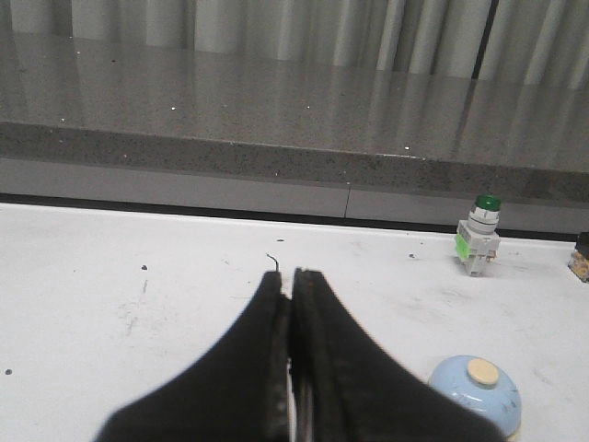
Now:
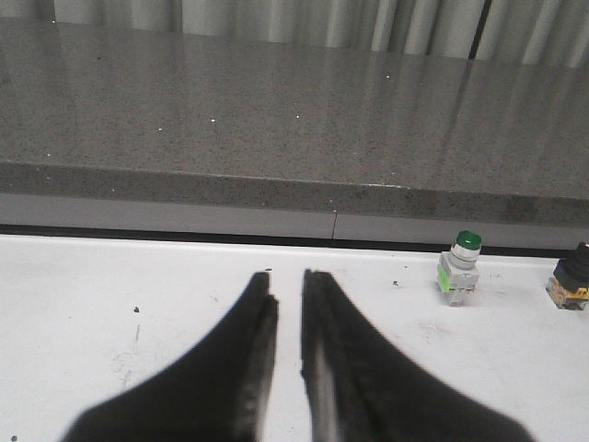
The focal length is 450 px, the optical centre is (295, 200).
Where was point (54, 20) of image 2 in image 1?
[71, 36]
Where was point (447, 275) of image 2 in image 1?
[467, 241]
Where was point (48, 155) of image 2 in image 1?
[62, 119]
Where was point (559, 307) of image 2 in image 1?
[583, 281]
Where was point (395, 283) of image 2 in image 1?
[411, 255]
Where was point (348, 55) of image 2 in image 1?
[355, 71]
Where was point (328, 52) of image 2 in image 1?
[335, 69]
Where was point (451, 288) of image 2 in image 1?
[471, 255]
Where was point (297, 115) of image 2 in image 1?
[308, 106]
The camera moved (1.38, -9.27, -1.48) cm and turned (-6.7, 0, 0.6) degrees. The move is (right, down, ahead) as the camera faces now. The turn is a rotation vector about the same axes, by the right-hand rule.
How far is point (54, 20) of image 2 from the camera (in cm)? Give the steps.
In image 1: (71, 36)
Lens distortion: small
With the camera's turn undone = (71, 36) rotated by (6.7, 0, -0.6) degrees = (57, -24)
Parallax in y = -24 − 20 = -44 px
Pixels from centre = -24 − 200 = -224 px
Depth = (focal length × move down − pixels from centre × move ahead) ÷ parallax = (450 × (-9.27) − (-224) × (-1.48)) ÷ (-44) = (-4171.5 − 331.52) ÷ (-44) = -4503.02 ÷ (-44) = 102.3 cm
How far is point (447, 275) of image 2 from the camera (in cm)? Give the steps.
In image 1: (467, 241)
Lens distortion: small
With the camera's turn undone = (467, 241) rotated by (6.7, 0, -0.6) degrees = (467, 186)
Parallax in y = 186 − 275 = -89 px
Pixels from centre = 186 − 200 = -14 px
Depth = (focal length × move down − pixels from centre × move ahead) ÷ parallax = (450 × (-9.27) − (-14) × (-1.48)) ÷ (-89) = (-4171.5 − 20.72) ÷ (-89) = -4192.22 ÷ (-89) = 47.1 cm
